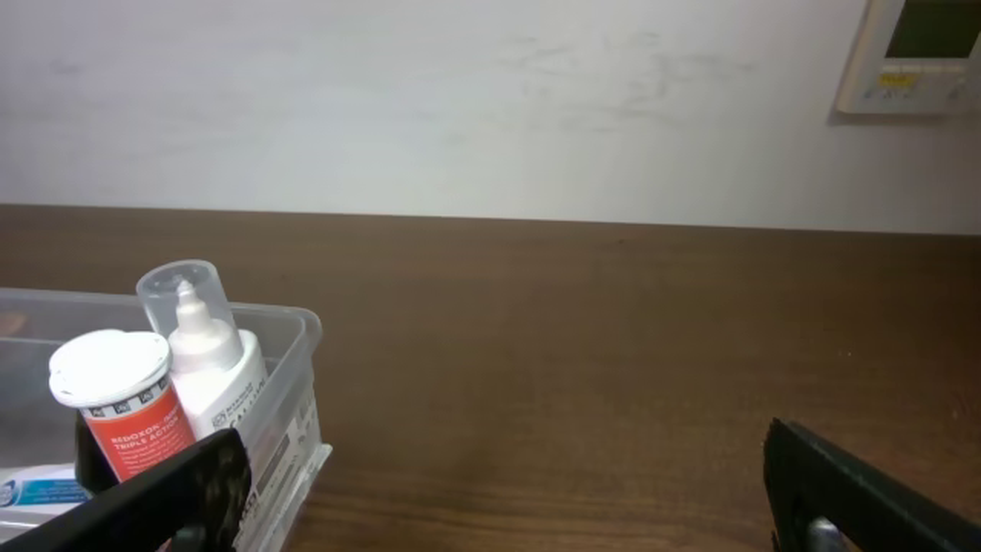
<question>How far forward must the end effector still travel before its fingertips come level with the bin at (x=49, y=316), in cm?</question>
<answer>17.5 centimetres ahead.</answer>
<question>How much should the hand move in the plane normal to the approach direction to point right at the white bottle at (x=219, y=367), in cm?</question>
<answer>Go 11.8 centimetres to the left and 5.7 centimetres down.</answer>
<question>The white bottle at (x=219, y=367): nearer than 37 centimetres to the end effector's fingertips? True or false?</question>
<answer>True</answer>
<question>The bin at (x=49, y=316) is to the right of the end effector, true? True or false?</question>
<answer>False</answer>
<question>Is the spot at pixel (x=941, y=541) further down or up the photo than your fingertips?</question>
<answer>The spot at pixel (x=941, y=541) is further down in the photo.</answer>
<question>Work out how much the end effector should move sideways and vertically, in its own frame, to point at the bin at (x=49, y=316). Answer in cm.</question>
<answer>The alignment correction needed for the bin at (x=49, y=316) in gripper coordinates is 25.3 centimetres to the left and 6.9 centimetres down.</answer>
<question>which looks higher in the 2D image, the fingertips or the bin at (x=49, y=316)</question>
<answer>In the 2D image, the bin at (x=49, y=316) appears higher than the fingertips.</answer>
